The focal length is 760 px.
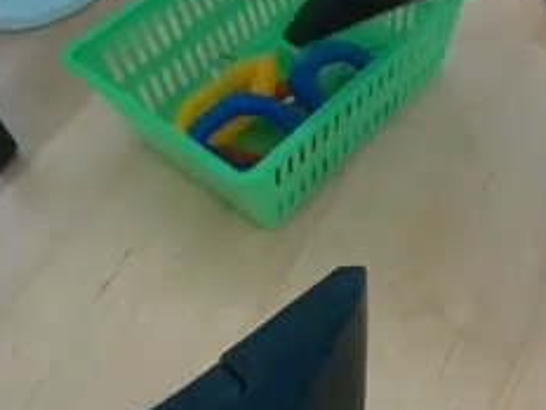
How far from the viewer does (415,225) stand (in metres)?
0.324

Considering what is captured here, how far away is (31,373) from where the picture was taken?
1.024 feet

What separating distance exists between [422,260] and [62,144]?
18.2cm

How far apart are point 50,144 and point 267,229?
12.1cm

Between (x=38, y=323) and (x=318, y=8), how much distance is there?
169 millimetres

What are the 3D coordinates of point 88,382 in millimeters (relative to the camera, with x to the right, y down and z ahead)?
(-68, 67, 305)

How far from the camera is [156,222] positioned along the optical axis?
1.132 feet

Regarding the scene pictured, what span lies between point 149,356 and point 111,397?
19 mm

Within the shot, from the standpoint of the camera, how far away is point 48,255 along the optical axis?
34.4 centimetres

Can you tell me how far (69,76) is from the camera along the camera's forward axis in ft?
1.342

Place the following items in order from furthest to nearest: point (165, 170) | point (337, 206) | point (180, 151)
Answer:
point (165, 170) → point (337, 206) → point (180, 151)

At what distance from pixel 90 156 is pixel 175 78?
53 millimetres

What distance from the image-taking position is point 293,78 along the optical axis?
0.342 meters

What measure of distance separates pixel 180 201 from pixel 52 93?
0.338 feet

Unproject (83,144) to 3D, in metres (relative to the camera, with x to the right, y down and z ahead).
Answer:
(-0.088, -0.029, 0.379)

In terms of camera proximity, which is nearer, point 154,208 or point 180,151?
point 180,151

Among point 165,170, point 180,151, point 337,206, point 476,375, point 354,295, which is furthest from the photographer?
point 165,170

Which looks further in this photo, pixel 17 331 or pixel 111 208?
pixel 111 208

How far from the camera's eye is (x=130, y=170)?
1.197 feet

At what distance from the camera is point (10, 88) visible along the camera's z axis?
410 mm

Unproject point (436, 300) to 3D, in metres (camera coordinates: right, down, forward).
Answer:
(0.066, 0.038, 0.301)

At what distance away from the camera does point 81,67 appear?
322 millimetres

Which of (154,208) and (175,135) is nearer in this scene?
(175,135)
